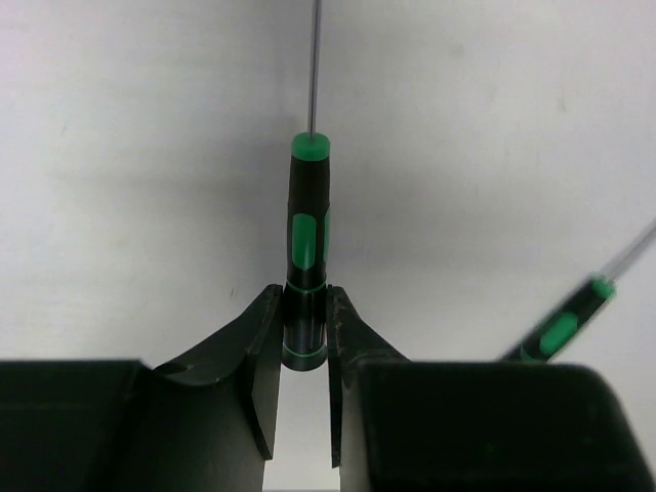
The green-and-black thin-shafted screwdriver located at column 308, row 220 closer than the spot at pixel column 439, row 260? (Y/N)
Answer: Y
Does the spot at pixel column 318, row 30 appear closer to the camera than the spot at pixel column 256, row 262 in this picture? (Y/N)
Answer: Y
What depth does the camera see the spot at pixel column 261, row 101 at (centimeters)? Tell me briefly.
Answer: Depth: 12.2 cm.
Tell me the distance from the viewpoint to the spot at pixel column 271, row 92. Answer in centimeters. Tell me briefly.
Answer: 12.0 cm.
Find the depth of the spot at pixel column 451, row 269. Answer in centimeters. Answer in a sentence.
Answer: The depth is 16.6 cm.
